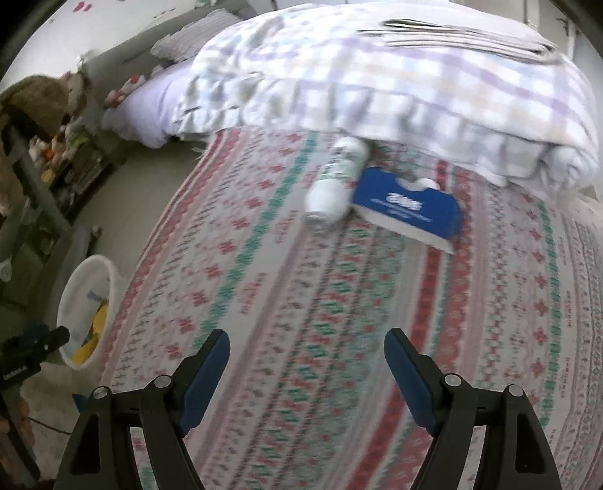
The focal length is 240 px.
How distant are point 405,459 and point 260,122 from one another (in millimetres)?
373

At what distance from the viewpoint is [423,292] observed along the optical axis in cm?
16.8

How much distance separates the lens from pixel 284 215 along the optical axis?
23.3 cm

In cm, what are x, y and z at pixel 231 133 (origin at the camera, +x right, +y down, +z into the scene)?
(-10.3, -16.6, 32.0)

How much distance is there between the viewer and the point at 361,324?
0.17m

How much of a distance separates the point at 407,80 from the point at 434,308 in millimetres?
206

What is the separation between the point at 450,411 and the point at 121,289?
0.36m

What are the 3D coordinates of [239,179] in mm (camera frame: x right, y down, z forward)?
(-74, -79, 276)

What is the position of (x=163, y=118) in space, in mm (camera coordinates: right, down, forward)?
(-435, -412, 603)

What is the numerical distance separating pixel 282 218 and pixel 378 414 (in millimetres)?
186

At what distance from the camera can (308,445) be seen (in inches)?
4.81

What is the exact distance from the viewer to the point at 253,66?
0.29m

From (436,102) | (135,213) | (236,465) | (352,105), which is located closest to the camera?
(236,465)

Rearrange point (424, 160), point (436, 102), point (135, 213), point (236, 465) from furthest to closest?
point (135, 213) > point (424, 160) > point (436, 102) > point (236, 465)

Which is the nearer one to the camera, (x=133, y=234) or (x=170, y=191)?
(x=133, y=234)

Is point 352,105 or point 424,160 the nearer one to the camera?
point 352,105

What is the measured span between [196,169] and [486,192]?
0.37 m

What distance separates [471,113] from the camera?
0.15 meters

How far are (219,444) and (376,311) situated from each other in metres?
0.16

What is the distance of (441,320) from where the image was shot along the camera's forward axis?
0.500 feet

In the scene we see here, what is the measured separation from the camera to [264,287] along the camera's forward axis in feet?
0.64

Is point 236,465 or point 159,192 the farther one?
point 159,192

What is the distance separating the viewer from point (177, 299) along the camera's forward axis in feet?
0.67
